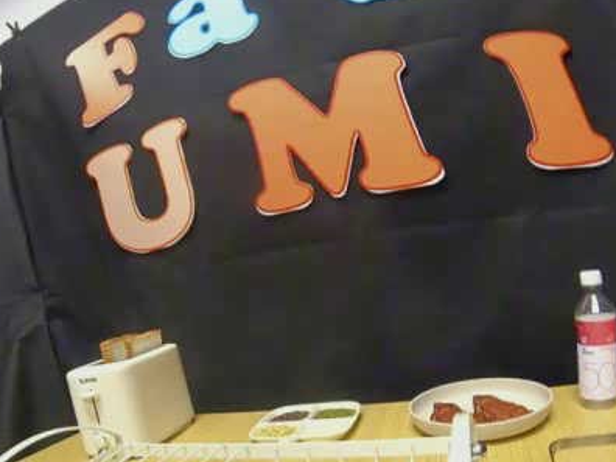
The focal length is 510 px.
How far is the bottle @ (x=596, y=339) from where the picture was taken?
Somewhere near 55.5 cm.
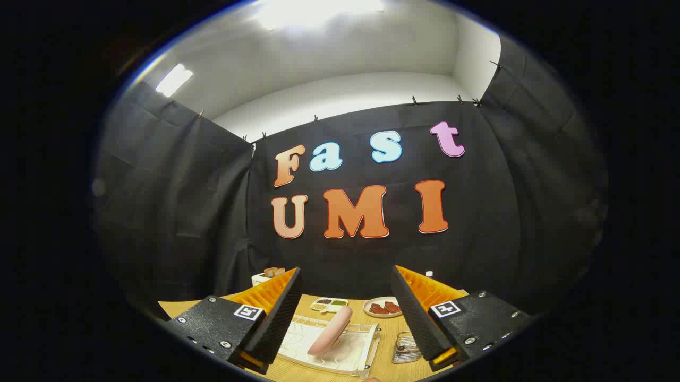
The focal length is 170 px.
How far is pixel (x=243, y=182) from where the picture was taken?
Somewhere near 116.0 cm.
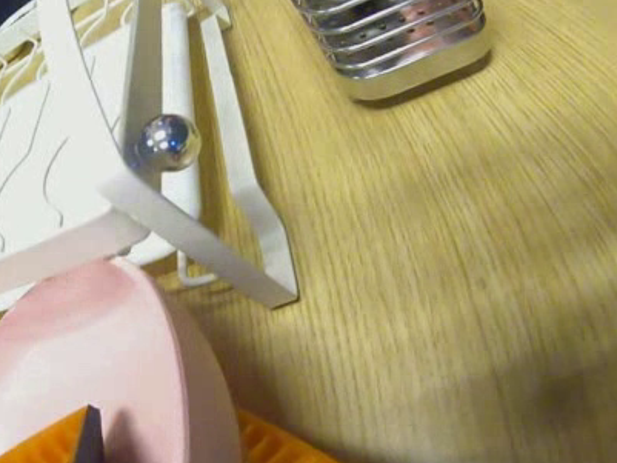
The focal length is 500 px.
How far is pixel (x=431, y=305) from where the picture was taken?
Somewhere near 15.3 cm.
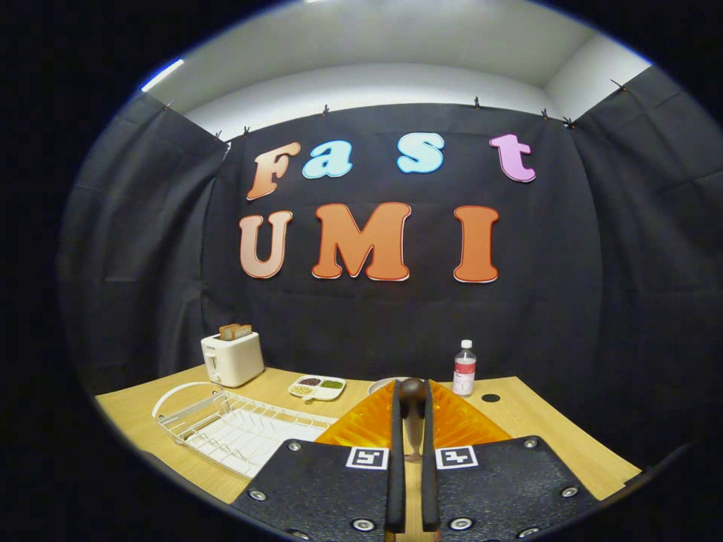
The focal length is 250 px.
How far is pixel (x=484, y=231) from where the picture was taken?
Somewhere near 74.0 cm.
